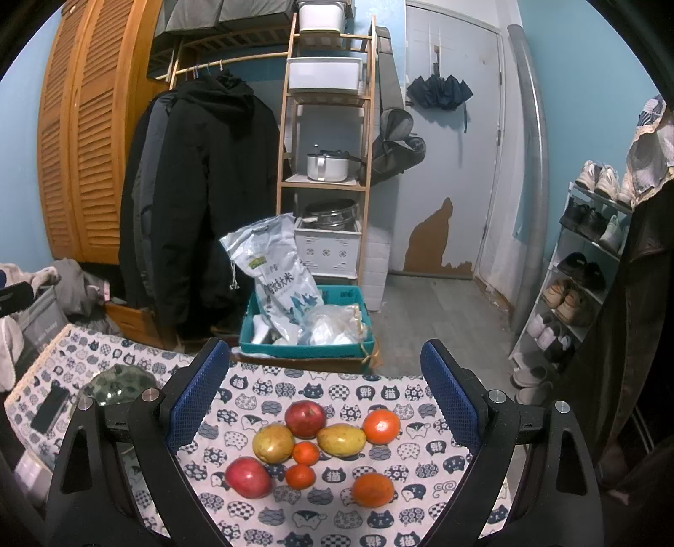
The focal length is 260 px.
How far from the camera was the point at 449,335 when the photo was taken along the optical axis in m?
1.22

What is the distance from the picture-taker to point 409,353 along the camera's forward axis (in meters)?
1.11

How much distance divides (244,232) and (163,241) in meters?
0.23

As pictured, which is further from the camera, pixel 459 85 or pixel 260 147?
pixel 459 85

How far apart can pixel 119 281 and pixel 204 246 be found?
67.5 centimetres

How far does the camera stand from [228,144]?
670mm

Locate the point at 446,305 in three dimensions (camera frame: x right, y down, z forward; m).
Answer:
(0.742, 0.202, 1.469)

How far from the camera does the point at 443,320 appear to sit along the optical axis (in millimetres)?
1333

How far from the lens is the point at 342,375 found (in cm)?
50.8

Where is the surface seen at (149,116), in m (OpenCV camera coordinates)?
(-0.551, -0.489, 0.564)

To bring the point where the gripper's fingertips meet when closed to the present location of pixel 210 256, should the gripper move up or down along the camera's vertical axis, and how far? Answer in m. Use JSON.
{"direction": "up", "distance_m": 0.083}

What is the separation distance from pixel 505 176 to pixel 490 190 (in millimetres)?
161

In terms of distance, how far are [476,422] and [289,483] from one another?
1.216 ft

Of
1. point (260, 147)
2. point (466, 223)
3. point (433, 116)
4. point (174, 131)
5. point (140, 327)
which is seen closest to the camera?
point (174, 131)

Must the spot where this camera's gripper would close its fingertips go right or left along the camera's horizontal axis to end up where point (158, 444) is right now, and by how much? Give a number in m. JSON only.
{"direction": "left", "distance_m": 0.048}

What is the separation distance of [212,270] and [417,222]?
1336 mm

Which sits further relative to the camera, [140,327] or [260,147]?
[140,327]

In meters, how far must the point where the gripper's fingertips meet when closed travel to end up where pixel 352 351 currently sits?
0.54

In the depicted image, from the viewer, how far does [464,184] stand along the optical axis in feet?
4.87

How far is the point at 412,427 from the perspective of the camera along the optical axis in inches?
16.24

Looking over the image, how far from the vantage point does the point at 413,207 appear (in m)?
1.58

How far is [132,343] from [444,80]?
6.150 ft

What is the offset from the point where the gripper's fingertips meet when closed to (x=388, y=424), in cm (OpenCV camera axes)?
(10.4, 22.0, 24.7)

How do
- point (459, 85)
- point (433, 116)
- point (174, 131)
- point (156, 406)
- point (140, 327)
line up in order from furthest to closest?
point (433, 116) → point (459, 85) → point (140, 327) → point (174, 131) → point (156, 406)

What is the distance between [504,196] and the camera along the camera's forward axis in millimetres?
1399

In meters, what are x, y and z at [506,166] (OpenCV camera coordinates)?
(1.203, -0.703, 1.319)

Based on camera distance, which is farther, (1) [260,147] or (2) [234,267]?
(1) [260,147]
